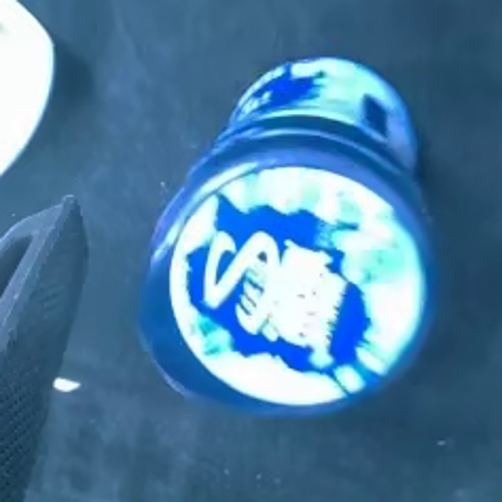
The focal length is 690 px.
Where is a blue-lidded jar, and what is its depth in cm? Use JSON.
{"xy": [289, 280], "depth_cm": 11.0}
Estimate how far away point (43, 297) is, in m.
0.112
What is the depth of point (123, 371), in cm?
22.2
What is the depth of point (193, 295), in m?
0.112
